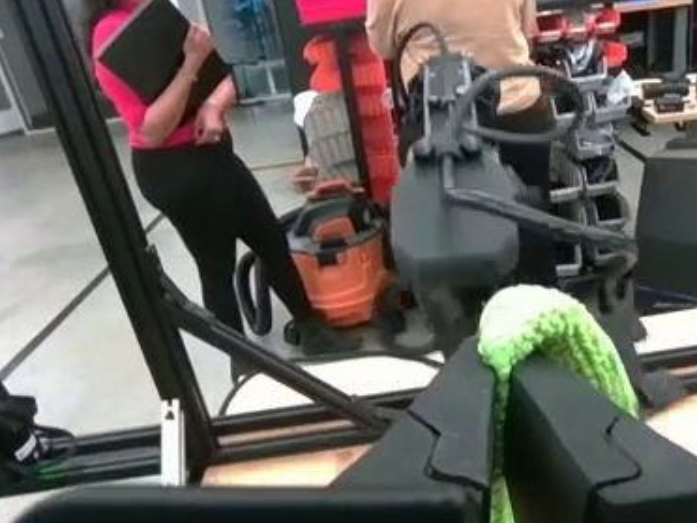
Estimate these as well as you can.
> which is deeper the spot at pixel (368, 122) or the spot at pixel (508, 417)
The spot at pixel (368, 122)
> which is deeper the spot at pixel (615, 199) or the spot at pixel (677, 261)
The spot at pixel (615, 199)
> which is deeper the spot at pixel (210, 60) or the spot at pixel (355, 336)
The spot at pixel (355, 336)
> Tell me how far into the scene the spot at pixel (340, 25) sits, measured from the camera.
Around 2.46 m
